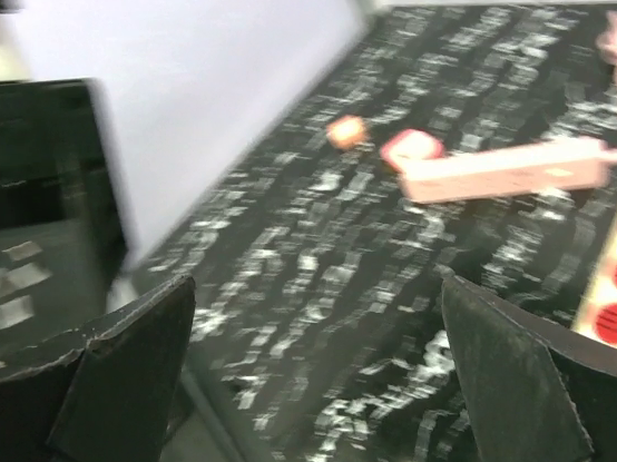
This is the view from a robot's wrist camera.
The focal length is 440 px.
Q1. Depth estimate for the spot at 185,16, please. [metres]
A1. 0.733m.

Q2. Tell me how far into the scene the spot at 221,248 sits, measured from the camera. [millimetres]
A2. 690mm.

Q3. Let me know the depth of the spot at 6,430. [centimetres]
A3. 6.2cm.

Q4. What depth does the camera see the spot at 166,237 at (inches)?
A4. 31.2in.

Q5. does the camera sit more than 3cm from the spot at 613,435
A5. Yep.

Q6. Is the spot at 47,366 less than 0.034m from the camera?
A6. Nope.

